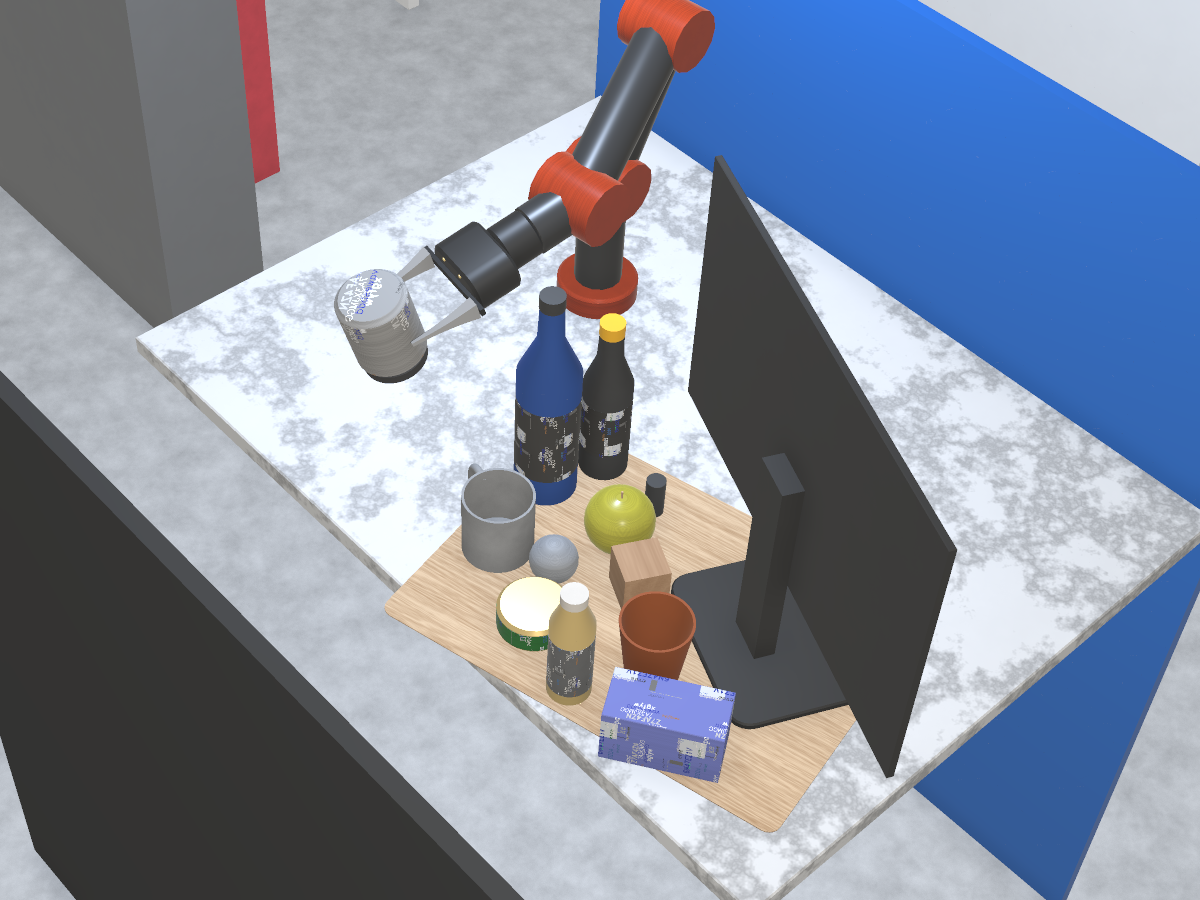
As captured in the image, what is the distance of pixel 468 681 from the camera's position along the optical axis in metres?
3.238

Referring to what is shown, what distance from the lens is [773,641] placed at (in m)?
2.142

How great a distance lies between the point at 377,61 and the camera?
4408 millimetres

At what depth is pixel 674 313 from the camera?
2.551 meters

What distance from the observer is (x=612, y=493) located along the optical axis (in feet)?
7.301

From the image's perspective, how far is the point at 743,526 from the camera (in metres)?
2.301

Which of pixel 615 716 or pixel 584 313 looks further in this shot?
pixel 584 313

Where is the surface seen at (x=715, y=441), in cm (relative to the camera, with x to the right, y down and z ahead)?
(13.1, -1.0, 221.3)

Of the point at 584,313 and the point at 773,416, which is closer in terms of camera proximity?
the point at 773,416

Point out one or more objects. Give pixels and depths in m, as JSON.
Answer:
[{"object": "cube", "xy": [638, 569], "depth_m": 2.177}, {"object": "mug", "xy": [497, 505], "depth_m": 2.271}]

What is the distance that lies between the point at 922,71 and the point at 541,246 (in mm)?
520

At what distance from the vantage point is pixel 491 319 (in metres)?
2.526

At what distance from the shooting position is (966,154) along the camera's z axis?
2364 millimetres

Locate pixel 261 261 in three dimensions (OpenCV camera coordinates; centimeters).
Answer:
(-65.2, -36.3, 375.6)

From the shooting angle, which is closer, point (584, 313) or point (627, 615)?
point (627, 615)

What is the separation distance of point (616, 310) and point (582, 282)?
5.7cm

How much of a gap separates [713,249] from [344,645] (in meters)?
1.421

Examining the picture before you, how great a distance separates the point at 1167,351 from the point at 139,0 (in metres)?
1.791
